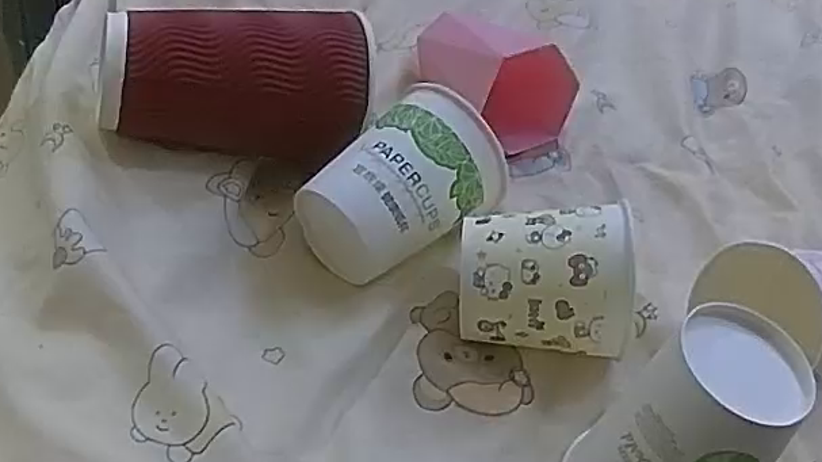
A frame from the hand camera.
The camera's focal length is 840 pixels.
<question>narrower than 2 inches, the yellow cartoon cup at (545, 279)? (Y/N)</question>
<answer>N</answer>
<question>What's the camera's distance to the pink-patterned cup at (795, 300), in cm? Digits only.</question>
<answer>31.2</answer>
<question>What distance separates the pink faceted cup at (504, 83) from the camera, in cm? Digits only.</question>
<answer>44.8</answer>
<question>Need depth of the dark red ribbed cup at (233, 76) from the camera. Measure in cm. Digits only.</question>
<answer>38.5</answer>
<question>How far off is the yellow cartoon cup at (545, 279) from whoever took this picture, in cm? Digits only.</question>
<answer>32.6</answer>
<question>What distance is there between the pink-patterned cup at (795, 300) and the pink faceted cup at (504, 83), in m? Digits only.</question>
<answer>0.202</answer>
